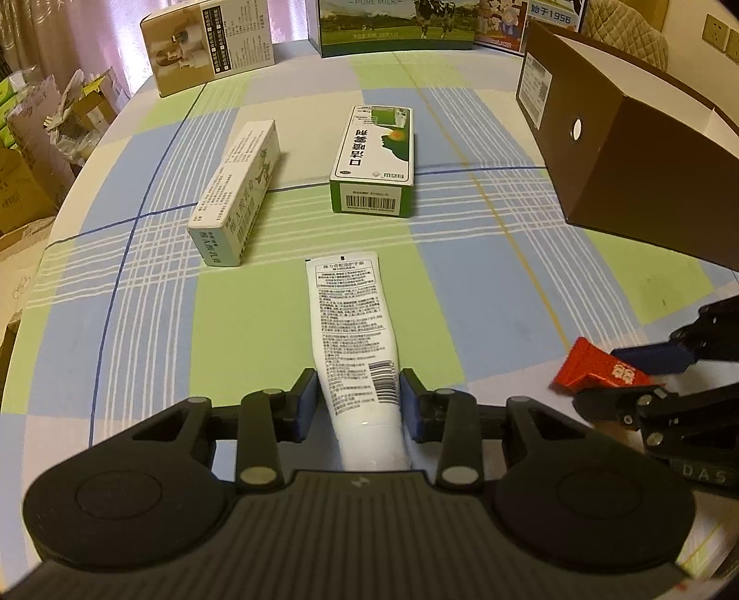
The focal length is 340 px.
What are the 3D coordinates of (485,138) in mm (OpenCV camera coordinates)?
(124, -155, 305)

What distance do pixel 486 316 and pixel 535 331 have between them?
0.107 feet

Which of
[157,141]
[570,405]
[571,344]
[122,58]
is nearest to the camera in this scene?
[570,405]

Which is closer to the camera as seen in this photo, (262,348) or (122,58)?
(262,348)

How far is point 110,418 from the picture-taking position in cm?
15.7

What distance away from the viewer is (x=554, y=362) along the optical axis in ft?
0.57

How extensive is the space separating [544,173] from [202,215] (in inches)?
11.39

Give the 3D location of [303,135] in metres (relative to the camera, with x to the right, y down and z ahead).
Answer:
(-0.056, -0.153, 0.305)

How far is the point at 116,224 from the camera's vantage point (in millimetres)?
248

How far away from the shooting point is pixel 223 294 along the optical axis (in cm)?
20.6

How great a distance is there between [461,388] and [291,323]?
3.97 inches

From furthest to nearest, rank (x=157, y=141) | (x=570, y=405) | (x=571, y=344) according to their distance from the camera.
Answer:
(x=157, y=141) → (x=571, y=344) → (x=570, y=405)

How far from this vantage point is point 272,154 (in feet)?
0.85

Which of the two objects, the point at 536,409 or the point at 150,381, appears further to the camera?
the point at 150,381

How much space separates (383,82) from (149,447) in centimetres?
44.4

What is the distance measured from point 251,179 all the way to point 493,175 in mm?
199

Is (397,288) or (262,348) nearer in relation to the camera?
(262,348)

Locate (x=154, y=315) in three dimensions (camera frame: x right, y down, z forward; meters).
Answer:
(-0.135, 0.014, 0.198)

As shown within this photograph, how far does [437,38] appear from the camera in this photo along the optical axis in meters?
0.45

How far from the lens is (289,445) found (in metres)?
0.15

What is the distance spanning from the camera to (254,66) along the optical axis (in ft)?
1.37

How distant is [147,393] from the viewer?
16.7 cm

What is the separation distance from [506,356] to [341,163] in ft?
0.55
